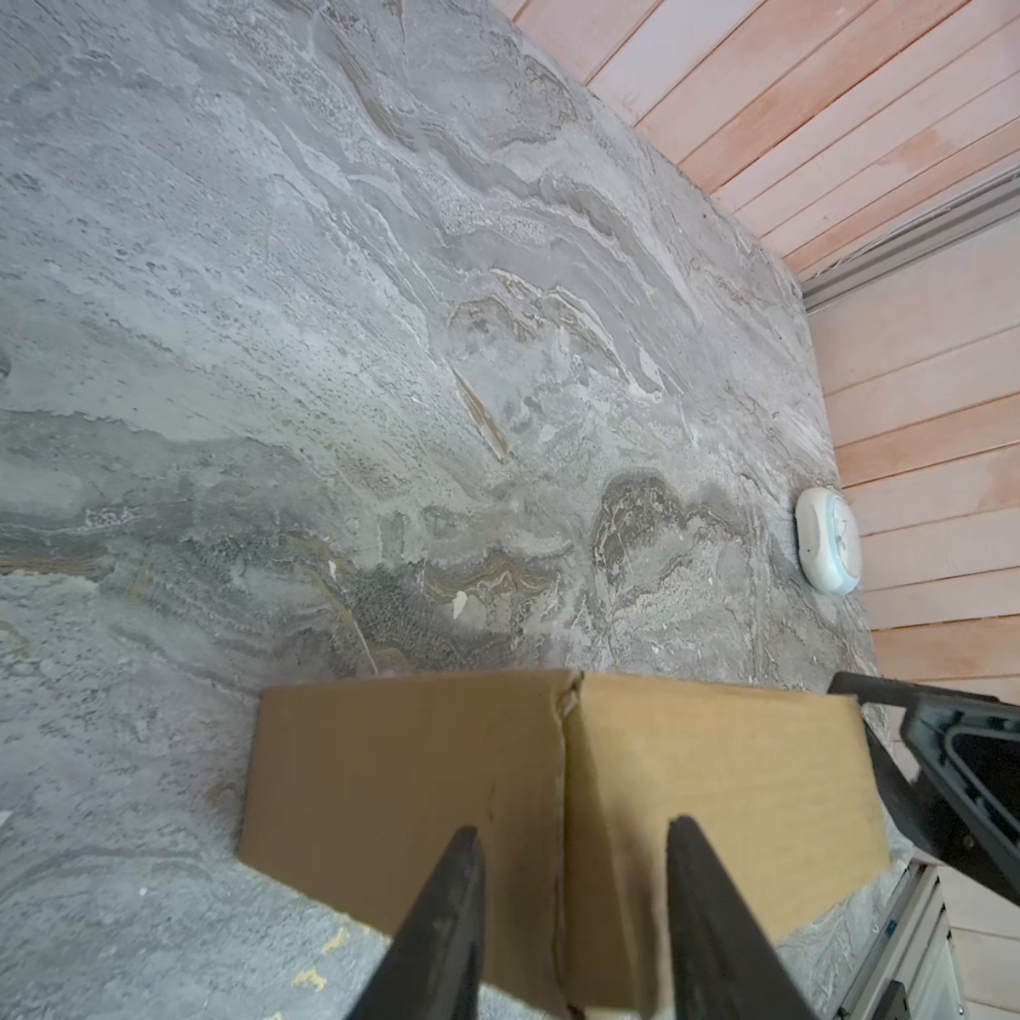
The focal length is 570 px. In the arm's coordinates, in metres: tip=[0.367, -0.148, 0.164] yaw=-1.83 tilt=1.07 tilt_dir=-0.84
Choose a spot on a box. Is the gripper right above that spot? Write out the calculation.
Box: at (566, 759)
Where the gripper would land: (562, 855)
Gap right in the image ≈ -0.001 m
Gap up in the image ≈ 0.014 m
Image right, in the arm's axes = (cos(yaw), sin(yaw)) = (cos(-1.83), sin(-1.83)) = (-0.256, -0.967)
Image up, in the arm's axes = (-sin(yaw), cos(yaw)) = (0.967, -0.256)
Move = gap right × image right + gap up × image up = -0.001 × (-0.256, -0.967) + 0.014 × (0.967, -0.256) = (0.014, -0.003) m
Target = tip + move = (0.367, -0.148) + (0.014, -0.003) = (0.381, -0.151) m
Length of the move = √(0.014² + (-0.003)²) = 0.014 m
Lined up (within 0.02 m)? 0.014 < 0.02, so yes
